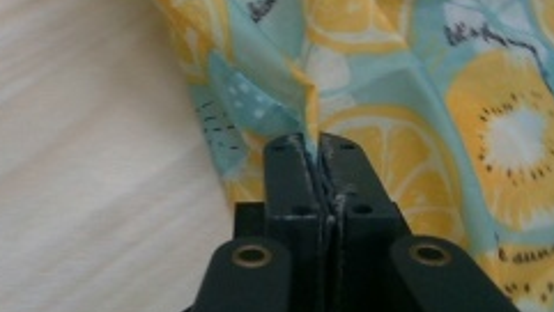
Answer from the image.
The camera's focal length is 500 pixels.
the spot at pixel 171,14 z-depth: 121 millimeters
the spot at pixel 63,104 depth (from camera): 120 millimeters
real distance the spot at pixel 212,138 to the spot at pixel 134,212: 25 millimeters
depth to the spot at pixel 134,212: 114 millimeters
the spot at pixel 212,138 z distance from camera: 109 millimeters
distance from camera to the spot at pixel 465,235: 117 millimeters
